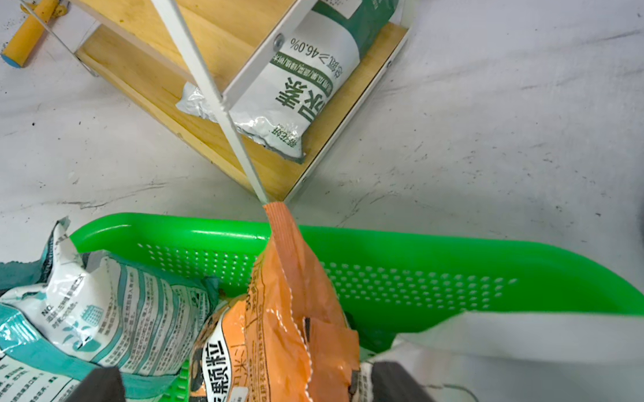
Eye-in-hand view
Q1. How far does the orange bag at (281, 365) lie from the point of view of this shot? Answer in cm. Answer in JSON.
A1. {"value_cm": 17.8}

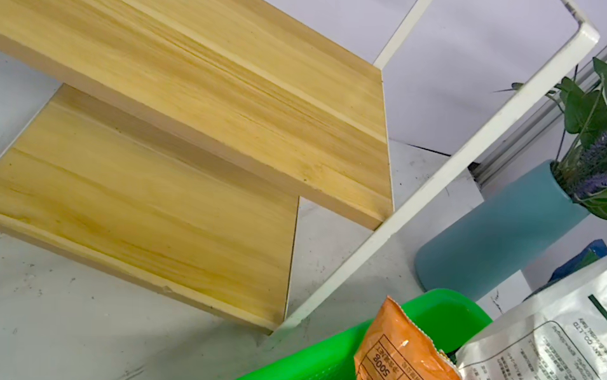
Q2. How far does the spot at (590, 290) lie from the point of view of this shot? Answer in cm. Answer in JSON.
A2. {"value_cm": 30.9}

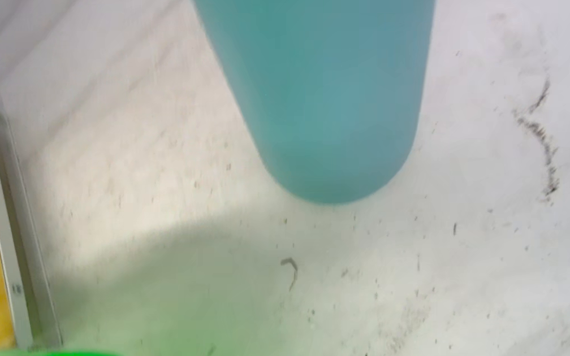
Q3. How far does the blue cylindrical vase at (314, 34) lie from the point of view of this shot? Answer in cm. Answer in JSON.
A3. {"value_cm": 11.7}

